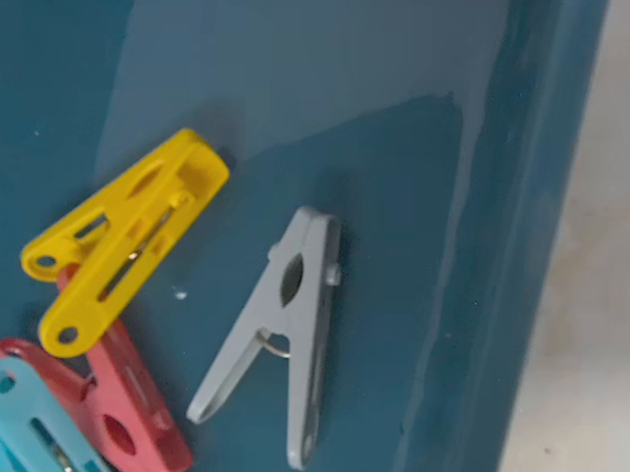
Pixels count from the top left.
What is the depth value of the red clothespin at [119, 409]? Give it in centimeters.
Close to 15.2 centimeters.
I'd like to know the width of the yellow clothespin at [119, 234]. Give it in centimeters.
2.4 centimeters
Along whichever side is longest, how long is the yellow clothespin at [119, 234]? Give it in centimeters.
around 5.7 centimeters
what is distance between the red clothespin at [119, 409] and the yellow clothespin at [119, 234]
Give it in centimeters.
Somewhere around 4.2 centimeters.
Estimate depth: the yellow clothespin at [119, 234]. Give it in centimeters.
Looks like 14.6 centimeters.
